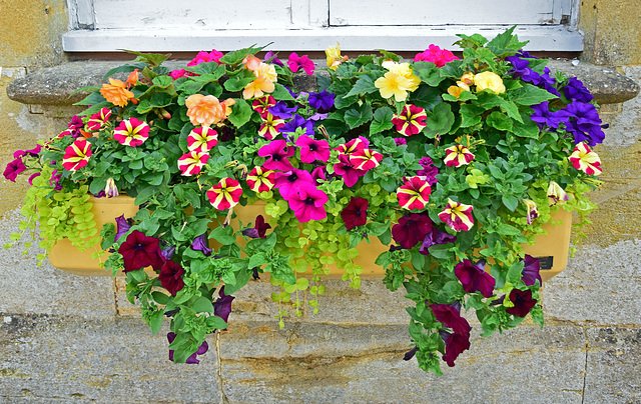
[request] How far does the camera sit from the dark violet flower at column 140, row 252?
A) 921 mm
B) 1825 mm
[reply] A
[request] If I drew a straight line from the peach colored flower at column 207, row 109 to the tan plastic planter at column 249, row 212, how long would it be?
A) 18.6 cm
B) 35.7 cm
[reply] A
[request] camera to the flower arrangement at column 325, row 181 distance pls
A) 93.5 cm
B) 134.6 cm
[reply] A
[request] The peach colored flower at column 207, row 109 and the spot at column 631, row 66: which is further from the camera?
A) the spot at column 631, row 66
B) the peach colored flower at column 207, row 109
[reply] A
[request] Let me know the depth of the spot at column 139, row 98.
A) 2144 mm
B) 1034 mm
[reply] B
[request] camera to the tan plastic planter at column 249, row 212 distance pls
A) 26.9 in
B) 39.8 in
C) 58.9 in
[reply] B
